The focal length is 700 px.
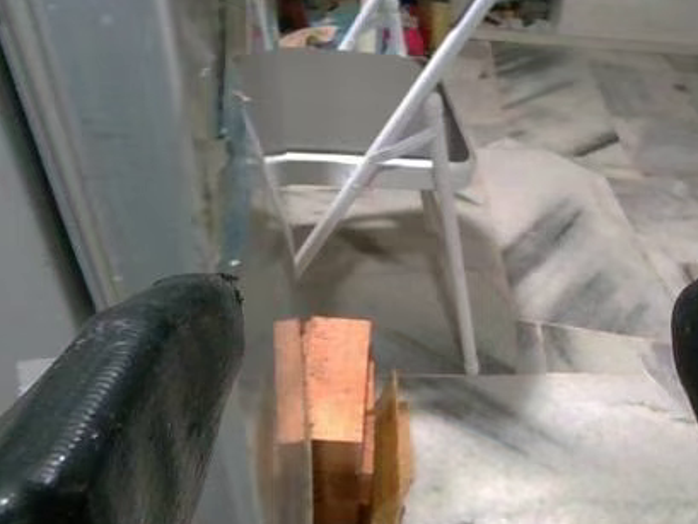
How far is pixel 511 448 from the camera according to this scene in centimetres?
98.5

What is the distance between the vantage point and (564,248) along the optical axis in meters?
1.369

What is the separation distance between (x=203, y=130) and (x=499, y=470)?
0.854 meters

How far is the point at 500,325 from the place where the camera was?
3.891 ft

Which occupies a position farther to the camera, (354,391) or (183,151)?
(354,391)

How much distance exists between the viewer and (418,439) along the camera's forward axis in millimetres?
994

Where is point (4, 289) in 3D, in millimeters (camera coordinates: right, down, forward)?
(-102, 8, 218)

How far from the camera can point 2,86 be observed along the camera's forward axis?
7.11 inches

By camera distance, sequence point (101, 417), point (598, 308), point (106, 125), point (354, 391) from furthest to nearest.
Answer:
point (598, 308) → point (354, 391) → point (106, 125) → point (101, 417)

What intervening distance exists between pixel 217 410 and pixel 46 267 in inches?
5.51

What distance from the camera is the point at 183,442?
83mm

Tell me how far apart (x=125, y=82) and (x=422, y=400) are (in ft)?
3.022

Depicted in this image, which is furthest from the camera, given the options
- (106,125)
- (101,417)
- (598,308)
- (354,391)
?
(598,308)

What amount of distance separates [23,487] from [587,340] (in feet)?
3.905

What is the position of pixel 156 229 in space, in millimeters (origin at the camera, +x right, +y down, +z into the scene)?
(-56, -9, 210)

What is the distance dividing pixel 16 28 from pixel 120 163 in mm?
40

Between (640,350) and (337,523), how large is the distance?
0.612 meters

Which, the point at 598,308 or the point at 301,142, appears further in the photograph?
the point at 598,308

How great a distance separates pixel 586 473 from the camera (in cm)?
95.2

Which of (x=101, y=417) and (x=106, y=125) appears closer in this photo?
(x=101, y=417)

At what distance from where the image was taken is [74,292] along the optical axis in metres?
0.224

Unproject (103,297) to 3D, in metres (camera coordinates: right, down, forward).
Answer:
(-0.074, 0.011, 0.219)

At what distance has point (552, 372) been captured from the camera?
1101 mm
